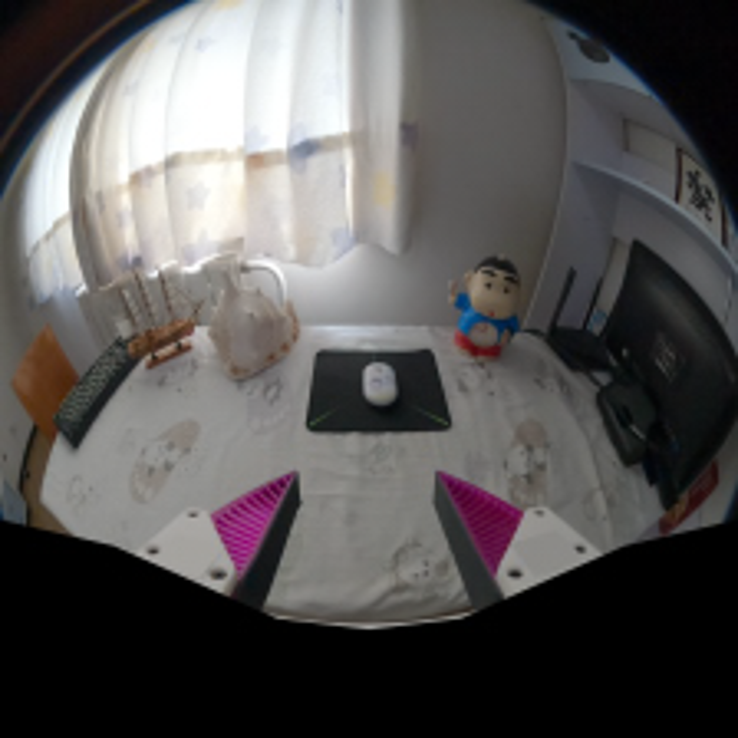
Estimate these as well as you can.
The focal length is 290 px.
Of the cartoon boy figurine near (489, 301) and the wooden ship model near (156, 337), the cartoon boy figurine is taller.
